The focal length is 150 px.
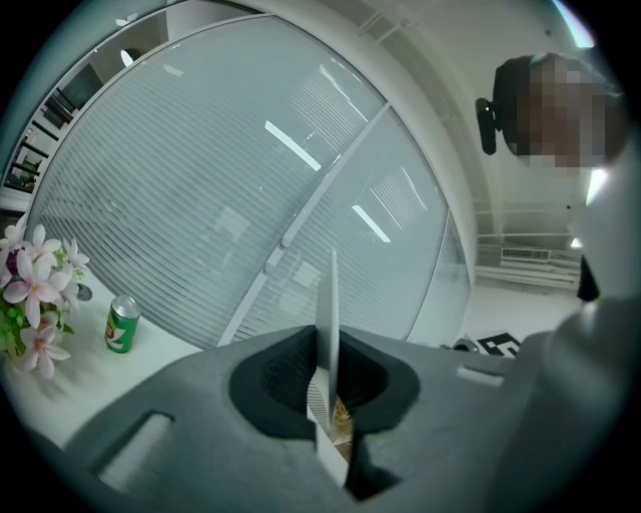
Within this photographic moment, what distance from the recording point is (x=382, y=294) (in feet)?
2.513

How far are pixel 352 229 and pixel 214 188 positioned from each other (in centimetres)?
53.5

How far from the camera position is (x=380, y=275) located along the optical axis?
2.456ft

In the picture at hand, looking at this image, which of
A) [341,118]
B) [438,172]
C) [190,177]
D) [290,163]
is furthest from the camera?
[438,172]

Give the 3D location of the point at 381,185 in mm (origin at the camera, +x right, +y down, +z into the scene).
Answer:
(314, -353, 722)

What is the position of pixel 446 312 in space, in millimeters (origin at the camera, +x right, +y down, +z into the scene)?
(1451, 682, 1394)

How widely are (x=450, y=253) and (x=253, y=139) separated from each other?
6.104ft

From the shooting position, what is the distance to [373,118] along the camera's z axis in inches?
26.88

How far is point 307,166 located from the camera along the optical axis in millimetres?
529

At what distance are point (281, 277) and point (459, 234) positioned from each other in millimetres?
2007

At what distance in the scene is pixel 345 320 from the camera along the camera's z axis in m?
0.655

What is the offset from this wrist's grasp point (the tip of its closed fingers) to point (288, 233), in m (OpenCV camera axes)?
(-0.112, -0.117, 0.376)

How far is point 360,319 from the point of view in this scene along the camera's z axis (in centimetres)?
70.0

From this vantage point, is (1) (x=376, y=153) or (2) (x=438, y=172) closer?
(1) (x=376, y=153)

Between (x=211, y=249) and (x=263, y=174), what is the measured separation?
29.5 centimetres

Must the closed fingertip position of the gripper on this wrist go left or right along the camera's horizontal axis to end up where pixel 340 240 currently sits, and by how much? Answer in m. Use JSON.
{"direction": "right", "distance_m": 0.070}

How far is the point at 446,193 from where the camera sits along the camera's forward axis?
115.3 centimetres

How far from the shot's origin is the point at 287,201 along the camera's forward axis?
505 mm

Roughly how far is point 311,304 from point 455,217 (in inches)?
68.52

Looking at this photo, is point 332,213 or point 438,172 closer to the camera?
point 332,213

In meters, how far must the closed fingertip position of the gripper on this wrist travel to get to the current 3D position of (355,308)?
0.623

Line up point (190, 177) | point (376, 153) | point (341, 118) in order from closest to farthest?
point (190, 177)
point (341, 118)
point (376, 153)

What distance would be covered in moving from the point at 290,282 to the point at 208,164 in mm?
478

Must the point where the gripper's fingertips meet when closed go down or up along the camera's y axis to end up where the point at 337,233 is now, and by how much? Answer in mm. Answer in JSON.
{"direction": "up", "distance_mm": 132}

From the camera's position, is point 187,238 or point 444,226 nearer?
point 187,238

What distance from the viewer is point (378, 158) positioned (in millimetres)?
706

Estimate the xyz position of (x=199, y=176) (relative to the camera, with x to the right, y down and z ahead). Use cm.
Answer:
(-37.1, -23.5, 36.2)
